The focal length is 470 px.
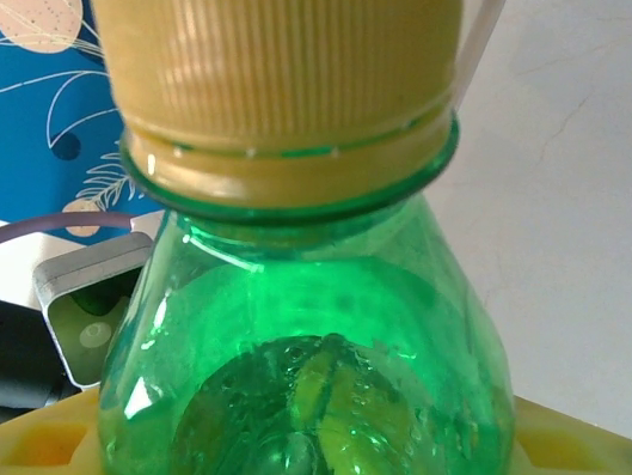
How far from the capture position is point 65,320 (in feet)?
0.500

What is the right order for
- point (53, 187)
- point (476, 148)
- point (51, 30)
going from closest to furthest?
point (51, 30) → point (53, 187) → point (476, 148)

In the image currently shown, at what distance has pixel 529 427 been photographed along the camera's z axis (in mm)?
73

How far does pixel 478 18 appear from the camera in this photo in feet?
2.491

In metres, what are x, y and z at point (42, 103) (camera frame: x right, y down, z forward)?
(-0.332, -0.162, 0.553)

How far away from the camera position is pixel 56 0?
0.532 metres

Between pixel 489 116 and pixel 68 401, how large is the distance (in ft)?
2.223

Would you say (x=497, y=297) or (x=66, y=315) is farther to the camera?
(x=497, y=297)

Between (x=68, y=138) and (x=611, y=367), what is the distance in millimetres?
639

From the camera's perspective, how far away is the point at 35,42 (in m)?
0.534

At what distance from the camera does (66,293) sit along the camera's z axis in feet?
0.479

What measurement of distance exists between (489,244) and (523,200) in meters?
0.067

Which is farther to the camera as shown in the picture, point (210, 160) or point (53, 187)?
point (53, 187)

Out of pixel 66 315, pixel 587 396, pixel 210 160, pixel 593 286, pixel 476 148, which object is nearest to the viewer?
pixel 210 160

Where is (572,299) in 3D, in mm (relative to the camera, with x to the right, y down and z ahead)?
(258, 62, 478)

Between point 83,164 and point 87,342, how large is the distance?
1.632 ft

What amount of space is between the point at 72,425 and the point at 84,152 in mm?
589

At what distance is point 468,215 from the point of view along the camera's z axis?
0.635m

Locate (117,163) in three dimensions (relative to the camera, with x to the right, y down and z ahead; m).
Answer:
(-0.259, -0.097, 0.600)

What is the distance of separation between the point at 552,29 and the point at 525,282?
0.343 m

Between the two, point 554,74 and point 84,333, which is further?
point 554,74

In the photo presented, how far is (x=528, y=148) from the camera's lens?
1.925 ft

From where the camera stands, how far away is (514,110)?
62.7 centimetres
